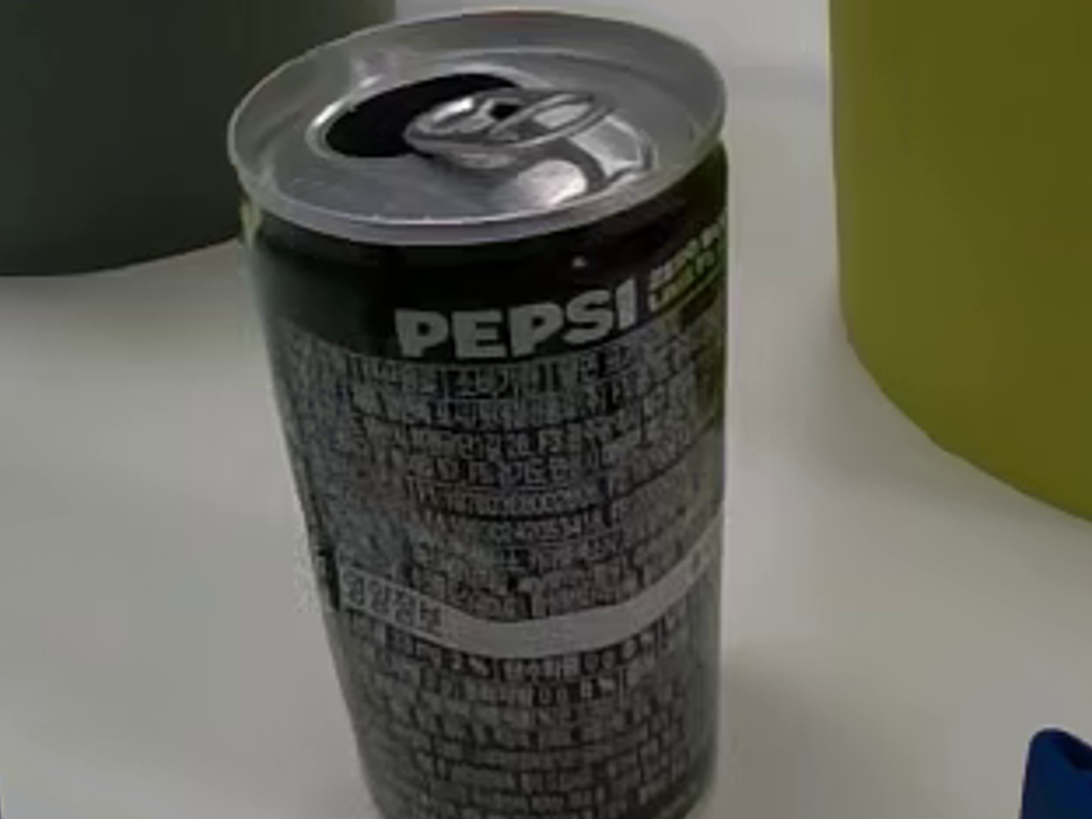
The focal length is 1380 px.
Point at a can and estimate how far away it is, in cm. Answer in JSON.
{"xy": [498, 323], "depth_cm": 13.0}
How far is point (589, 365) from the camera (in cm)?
13.5
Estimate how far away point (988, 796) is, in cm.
19.2
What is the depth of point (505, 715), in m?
0.163
